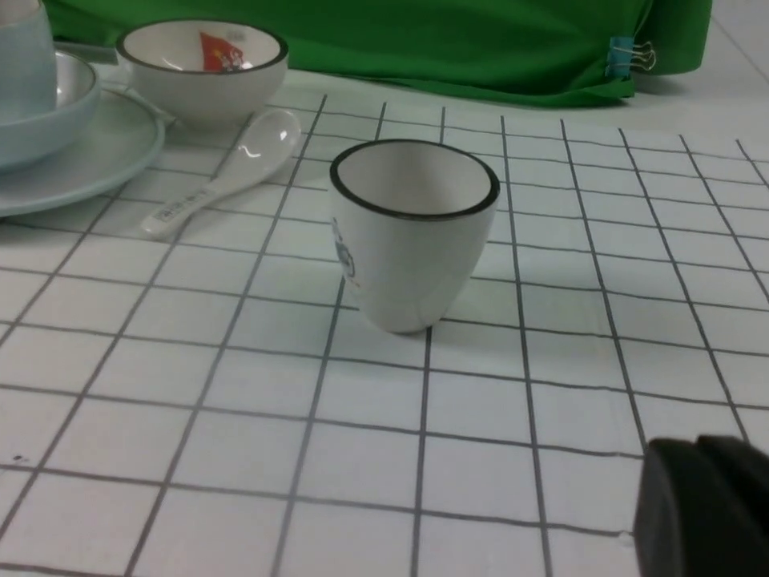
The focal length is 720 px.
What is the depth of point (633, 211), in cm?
47.6
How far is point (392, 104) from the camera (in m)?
0.58
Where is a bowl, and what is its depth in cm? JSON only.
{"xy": [212, 89], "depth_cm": 46.4}
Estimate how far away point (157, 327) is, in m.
0.34
